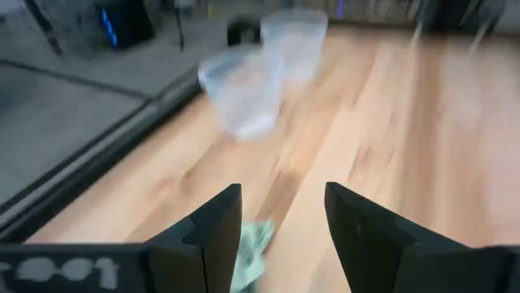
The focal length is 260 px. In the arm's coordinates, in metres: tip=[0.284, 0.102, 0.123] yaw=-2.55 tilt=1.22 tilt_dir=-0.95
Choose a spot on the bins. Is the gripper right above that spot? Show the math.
Bins: at (242, 96)
Where the gripper would land: below the picture
Offset right in the picture ≈ -0.037 m
Offset up in the picture ≈ 0.190 m
Picture right, in the arm's axes = (cos(yaw), sin(yaw)) = (cos(-2.55), sin(-2.55)) = (-0.830, -0.558)
Picture up, in the arm's axes = (-sin(yaw), cos(yaw)) = (0.558, -0.830)
Move = offset right * picture right + offset up * picture up = -0.037 * (-0.830, -0.558) + 0.190 * (0.558, -0.830) = (0.137, -0.137) m
Target = tip + move = (0.284, 0.102) + (0.137, -0.137) = (0.421, -0.035) m
Length of the move = sqrt(0.137^2 + (-0.137)^2) = 0.194 m
Lined up (within 0.02 m)? 0.194 >= 0.02, so no
